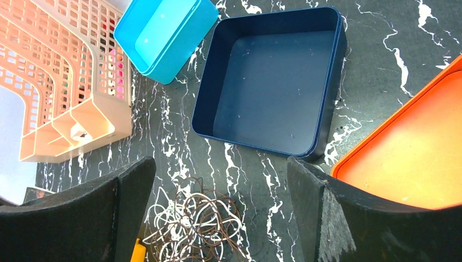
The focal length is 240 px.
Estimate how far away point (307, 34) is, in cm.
34.2
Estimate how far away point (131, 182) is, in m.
0.113
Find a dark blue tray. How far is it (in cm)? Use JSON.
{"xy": [267, 95], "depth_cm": 36.0}
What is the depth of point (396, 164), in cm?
26.1
